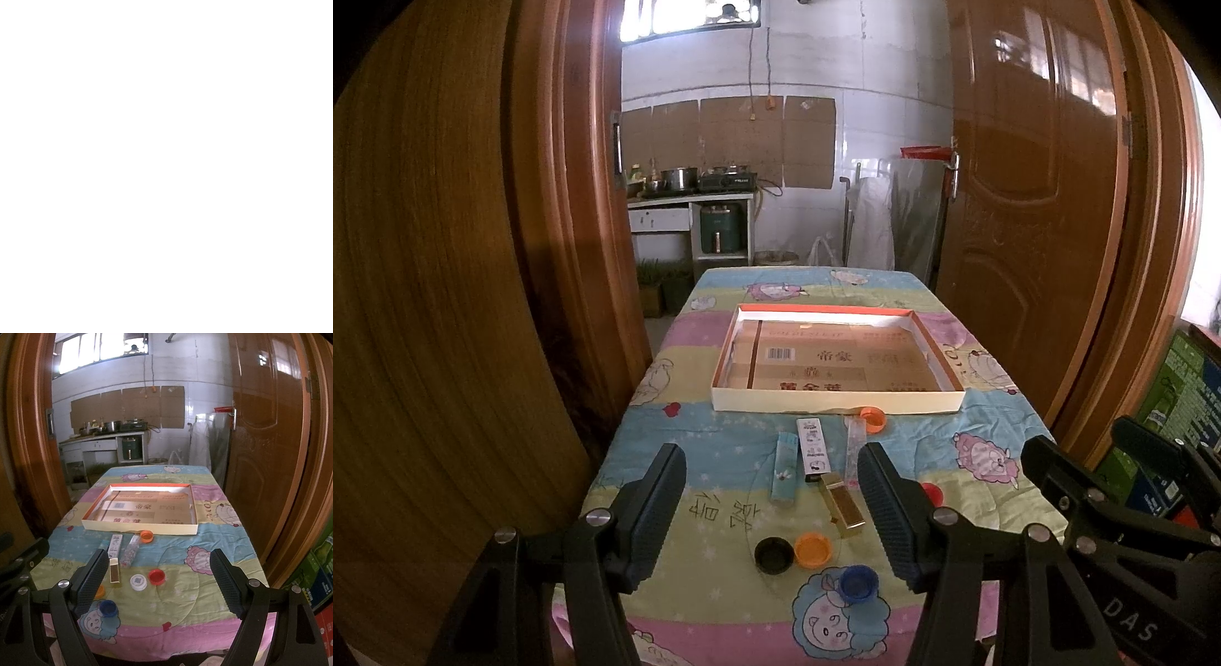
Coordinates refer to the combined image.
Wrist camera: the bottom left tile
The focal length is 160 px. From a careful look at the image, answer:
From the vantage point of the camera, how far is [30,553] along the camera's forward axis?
91 millimetres

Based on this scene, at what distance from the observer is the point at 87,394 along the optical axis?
6.063ft

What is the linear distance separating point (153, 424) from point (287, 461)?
2.004m

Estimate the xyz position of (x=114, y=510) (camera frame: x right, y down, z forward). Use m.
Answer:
(-0.158, 0.031, 0.464)

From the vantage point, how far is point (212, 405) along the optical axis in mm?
1976

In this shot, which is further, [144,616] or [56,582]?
[56,582]

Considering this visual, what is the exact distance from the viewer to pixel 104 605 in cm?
20.4

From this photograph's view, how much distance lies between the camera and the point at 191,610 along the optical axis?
8.28 inches

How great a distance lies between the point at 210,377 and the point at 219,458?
1.325 metres

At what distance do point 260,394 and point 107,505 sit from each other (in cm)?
90.7

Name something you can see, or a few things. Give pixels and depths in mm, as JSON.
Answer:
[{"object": "shallow tray", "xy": [137, 529], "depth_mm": 373}]

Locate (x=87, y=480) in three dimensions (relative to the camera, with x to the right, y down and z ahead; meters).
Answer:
(-1.108, -0.273, 2.016)

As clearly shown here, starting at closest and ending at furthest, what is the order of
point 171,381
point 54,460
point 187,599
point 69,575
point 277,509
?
point 187,599 < point 69,575 < point 54,460 < point 277,509 < point 171,381

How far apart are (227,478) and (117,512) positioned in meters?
1.125

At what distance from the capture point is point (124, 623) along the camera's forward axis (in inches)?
7.38

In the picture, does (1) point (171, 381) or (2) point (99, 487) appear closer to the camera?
(2) point (99, 487)

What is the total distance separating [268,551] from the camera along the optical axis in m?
0.621

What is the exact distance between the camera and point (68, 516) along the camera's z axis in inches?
17.12
